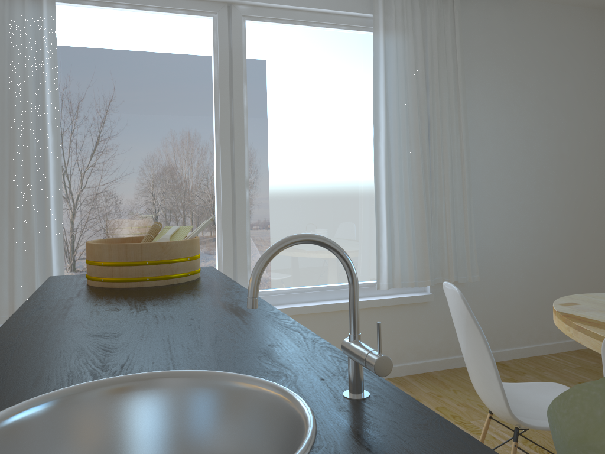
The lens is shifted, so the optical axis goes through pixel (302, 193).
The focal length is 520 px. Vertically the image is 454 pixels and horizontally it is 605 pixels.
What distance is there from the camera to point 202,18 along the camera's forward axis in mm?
3265

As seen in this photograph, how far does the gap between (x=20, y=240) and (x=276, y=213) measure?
57.9 inches

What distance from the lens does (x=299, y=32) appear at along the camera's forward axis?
348 centimetres

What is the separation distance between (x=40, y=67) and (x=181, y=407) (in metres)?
2.60

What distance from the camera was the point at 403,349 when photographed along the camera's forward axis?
11.7 ft

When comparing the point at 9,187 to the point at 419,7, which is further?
the point at 419,7

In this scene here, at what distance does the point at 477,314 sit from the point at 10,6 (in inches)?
139

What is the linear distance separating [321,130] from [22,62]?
1.80 meters

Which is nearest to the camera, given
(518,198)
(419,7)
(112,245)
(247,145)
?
(112,245)

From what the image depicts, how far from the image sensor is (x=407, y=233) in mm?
3487

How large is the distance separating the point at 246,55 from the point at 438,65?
1342 mm

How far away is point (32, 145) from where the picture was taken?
277 centimetres

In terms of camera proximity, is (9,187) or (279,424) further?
(9,187)

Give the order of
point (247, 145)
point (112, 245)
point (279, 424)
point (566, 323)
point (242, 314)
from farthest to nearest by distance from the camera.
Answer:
point (247, 145) → point (566, 323) → point (112, 245) → point (242, 314) → point (279, 424)

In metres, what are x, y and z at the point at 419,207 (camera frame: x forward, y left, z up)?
(3.52, -0.79, -0.09)

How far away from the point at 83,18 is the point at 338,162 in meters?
1.79

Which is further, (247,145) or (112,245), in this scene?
(247,145)

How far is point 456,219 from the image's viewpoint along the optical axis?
3657 millimetres

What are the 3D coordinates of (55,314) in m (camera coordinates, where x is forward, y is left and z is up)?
(1.24, 0.59, -0.29)

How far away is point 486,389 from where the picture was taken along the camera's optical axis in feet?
5.75

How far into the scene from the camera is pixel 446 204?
362 cm

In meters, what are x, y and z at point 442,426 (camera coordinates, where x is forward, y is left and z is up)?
(0.59, -0.16, -0.26)

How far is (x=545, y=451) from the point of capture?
2464 millimetres
